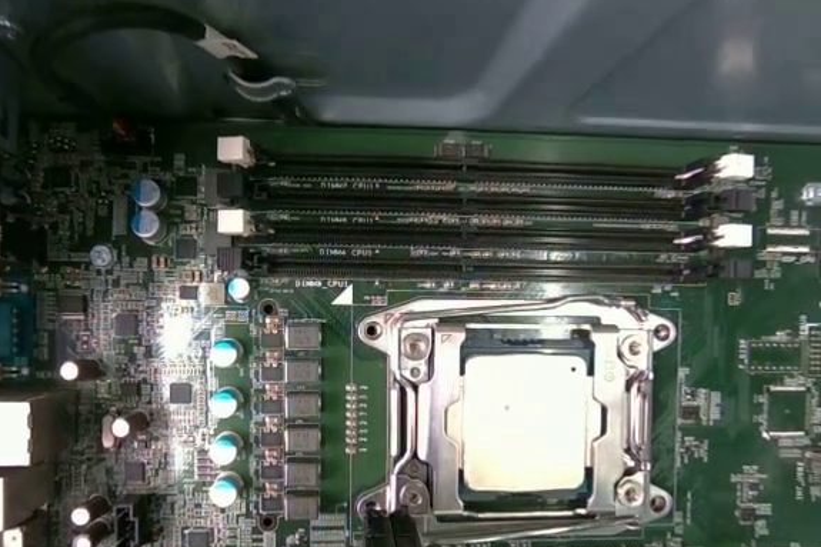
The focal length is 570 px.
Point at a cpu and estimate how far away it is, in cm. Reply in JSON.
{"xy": [526, 419], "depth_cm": 17.6}
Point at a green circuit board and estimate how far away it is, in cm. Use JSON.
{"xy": [307, 463], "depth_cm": 17.3}
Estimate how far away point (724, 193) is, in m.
0.169
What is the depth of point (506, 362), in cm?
17.5
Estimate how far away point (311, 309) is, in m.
0.178
